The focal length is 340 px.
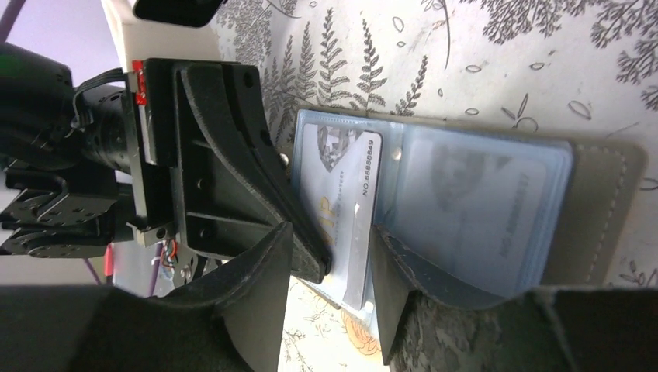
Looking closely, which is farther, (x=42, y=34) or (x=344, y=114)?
(x=42, y=34)

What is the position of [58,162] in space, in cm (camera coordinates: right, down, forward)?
(-16.8, -1.7, 20.4)

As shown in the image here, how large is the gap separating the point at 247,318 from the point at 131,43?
0.146 m

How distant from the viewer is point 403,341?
2.98 inches

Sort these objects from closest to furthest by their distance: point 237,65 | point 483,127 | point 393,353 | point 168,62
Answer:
point 393,353, point 483,127, point 168,62, point 237,65

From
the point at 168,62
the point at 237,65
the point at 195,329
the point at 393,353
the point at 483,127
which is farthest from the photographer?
the point at 237,65

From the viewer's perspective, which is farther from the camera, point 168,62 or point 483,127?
point 168,62

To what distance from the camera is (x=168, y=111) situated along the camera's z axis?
6.30 inches

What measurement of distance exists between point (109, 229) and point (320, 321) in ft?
0.821

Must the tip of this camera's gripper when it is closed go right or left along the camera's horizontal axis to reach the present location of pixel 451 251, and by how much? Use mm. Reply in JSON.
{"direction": "right", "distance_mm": 44}

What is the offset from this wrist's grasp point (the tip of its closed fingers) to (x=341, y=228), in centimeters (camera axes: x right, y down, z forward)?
(0.6, 0.0, 1.5)

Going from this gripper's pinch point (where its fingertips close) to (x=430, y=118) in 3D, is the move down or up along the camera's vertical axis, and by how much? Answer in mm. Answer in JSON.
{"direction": "up", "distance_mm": 47}

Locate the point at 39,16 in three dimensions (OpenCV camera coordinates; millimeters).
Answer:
(-390, -232, 444)

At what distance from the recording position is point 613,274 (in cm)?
9.4

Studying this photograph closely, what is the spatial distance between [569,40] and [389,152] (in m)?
0.070

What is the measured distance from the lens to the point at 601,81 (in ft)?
0.309

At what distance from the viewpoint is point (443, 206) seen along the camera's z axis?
0.123 metres

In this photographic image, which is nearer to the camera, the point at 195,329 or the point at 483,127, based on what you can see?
the point at 195,329

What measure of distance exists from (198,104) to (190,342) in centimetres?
13.0

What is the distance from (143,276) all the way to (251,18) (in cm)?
46.1

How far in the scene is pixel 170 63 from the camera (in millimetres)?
155

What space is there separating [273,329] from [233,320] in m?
0.042

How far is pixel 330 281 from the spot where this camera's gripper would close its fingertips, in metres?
0.039

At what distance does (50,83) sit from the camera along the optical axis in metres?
0.181

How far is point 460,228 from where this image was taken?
0.386 ft

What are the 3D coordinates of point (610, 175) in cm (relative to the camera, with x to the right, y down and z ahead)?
(7.8, -0.4, 9.3)

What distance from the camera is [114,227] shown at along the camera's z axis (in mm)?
329
